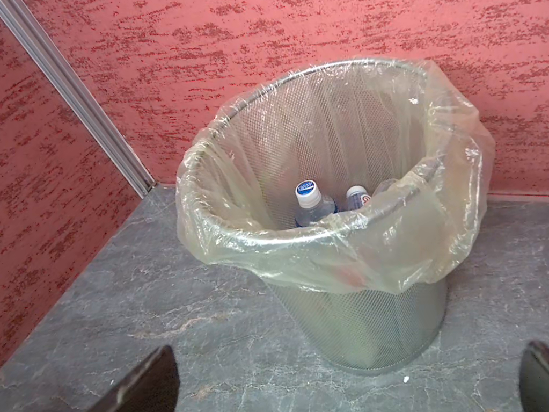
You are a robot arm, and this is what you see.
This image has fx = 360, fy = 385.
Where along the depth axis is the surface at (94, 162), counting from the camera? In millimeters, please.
890 millimeters
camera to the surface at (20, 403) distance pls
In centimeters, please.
66.0 centimeters
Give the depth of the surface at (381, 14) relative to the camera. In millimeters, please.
433 millimeters
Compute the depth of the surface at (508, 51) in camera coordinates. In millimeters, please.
394 millimeters
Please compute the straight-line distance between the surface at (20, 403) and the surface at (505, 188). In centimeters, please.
81.1 centimeters
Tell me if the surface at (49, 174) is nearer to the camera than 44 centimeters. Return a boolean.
false
